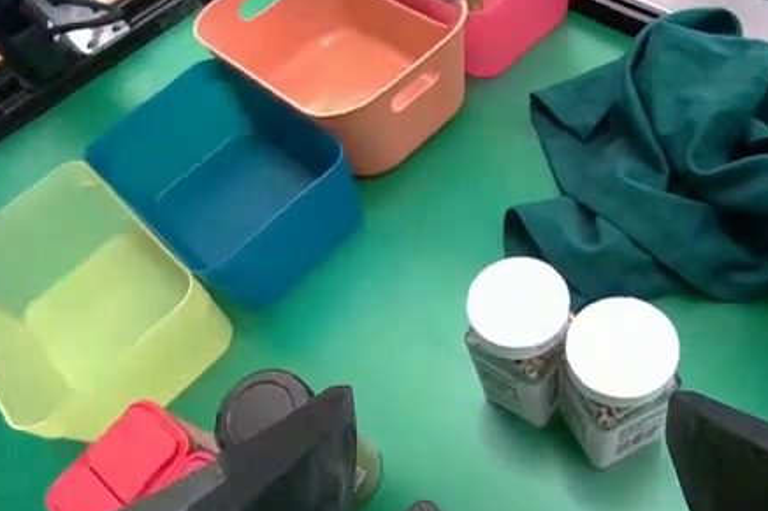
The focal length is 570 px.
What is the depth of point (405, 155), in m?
0.445
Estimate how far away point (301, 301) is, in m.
0.406
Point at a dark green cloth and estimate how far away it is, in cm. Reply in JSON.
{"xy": [691, 144], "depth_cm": 33.1}
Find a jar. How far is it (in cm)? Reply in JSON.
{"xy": [519, 290], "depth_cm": 25.3}
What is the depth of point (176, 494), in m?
0.065
